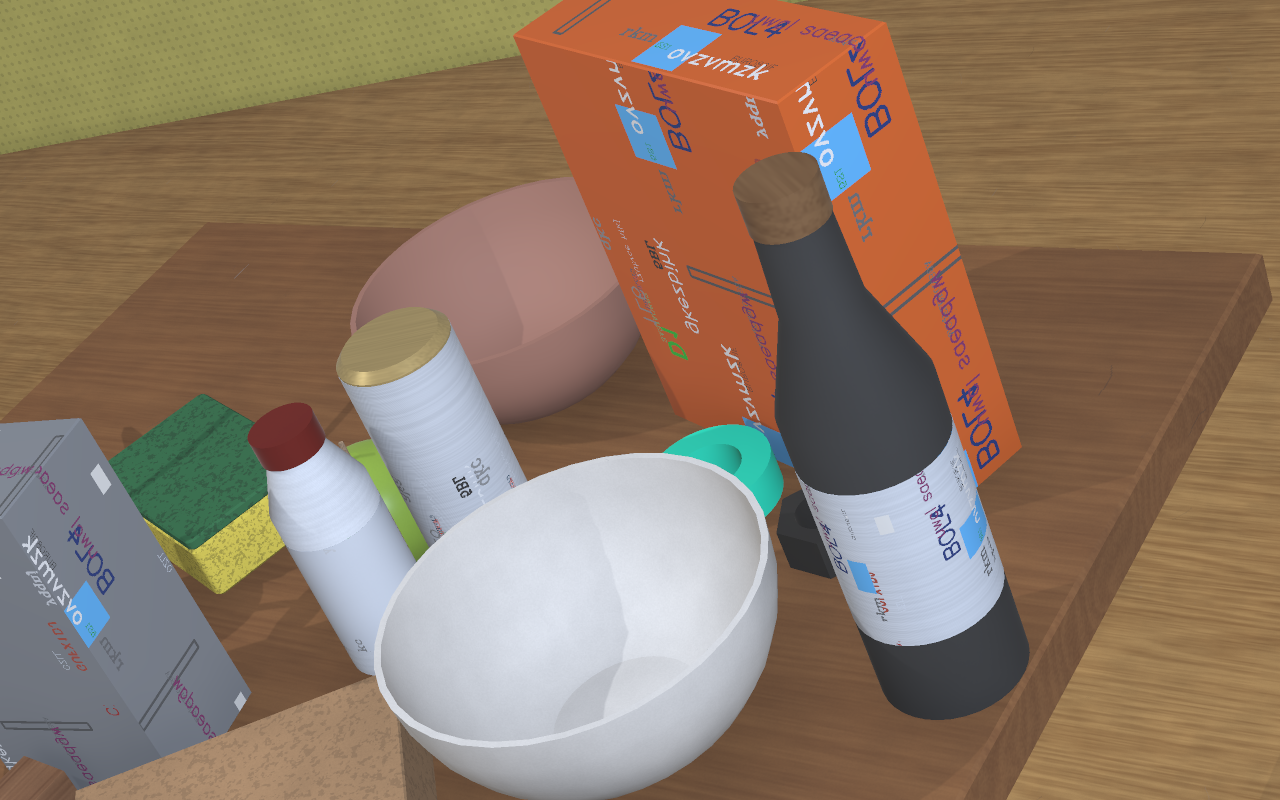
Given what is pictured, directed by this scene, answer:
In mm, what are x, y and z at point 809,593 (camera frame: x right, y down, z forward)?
(71, 81, 922)

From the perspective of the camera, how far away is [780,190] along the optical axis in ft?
2.379

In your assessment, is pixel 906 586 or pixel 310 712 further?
pixel 310 712

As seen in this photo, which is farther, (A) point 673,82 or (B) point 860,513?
(A) point 673,82

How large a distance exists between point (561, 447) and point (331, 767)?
0.807 ft

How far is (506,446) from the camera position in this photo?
970 mm

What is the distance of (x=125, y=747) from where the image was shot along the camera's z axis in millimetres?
948

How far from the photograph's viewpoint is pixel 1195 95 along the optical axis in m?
2.842

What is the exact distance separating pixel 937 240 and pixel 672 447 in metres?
0.184

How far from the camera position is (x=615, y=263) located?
1006 millimetres

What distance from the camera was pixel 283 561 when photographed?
3.536 ft

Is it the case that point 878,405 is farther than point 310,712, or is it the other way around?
point 310,712

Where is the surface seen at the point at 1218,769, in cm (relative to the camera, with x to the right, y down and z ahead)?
(51.3, 32.8, 194.6)

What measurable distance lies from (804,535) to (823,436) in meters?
0.163

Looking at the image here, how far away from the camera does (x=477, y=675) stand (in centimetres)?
91.3

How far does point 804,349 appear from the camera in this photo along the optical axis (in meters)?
0.755

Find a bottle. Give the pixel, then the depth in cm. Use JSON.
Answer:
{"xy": [331, 525], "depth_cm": 93.0}

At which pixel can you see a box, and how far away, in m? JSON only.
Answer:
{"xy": [677, 159], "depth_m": 0.898}

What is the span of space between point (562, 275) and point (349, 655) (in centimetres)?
26.6
